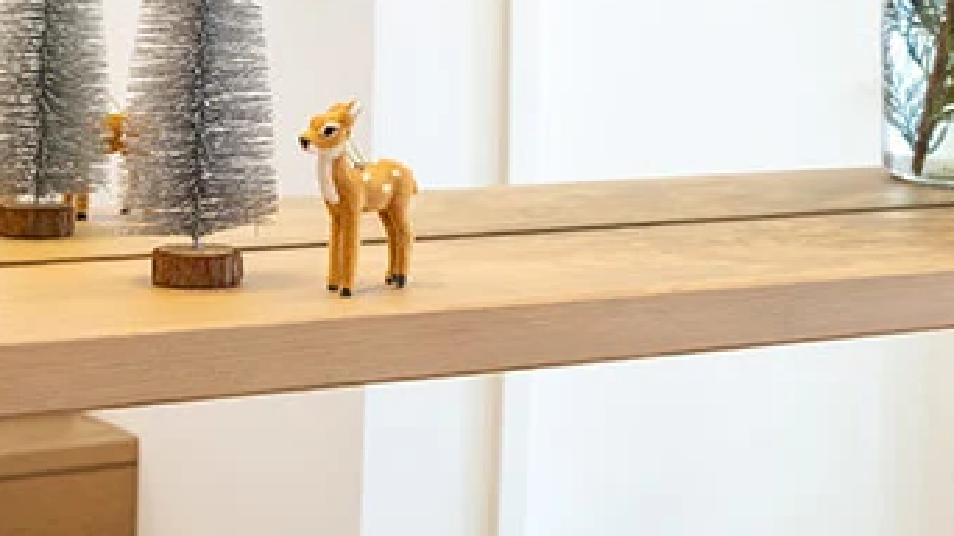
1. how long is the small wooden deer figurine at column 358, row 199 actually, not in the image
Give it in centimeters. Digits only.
8.7
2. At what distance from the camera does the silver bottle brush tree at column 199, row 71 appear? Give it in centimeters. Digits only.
172.1
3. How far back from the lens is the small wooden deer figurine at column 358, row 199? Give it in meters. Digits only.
1.677
